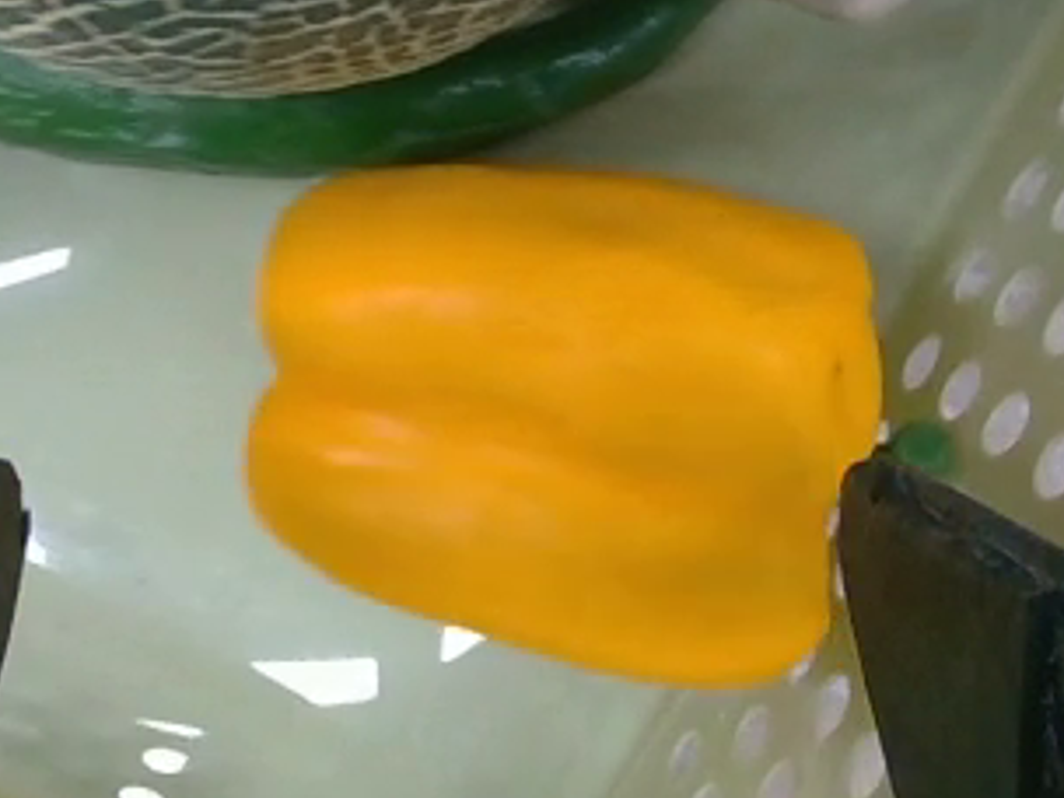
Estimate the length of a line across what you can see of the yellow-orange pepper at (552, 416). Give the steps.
Actual size ≈ 6.0 cm
Edges: (497, 639), (613, 177)
Size in pixels = sqrt((613 - 497)^2 + (639 - 177)^2) = 476 px
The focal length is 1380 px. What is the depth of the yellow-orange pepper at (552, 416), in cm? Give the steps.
Depth = focal length * actual size / size in pixels = 1380 * 6.0 / 476 = 17.4 cm
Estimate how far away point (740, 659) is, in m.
0.170
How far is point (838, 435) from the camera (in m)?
0.161
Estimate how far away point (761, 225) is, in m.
0.166
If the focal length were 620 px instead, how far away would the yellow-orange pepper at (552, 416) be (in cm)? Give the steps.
Depth = focal length * actual size / size in pixels = 620 * 6.0 / 476 = 7.8 cm
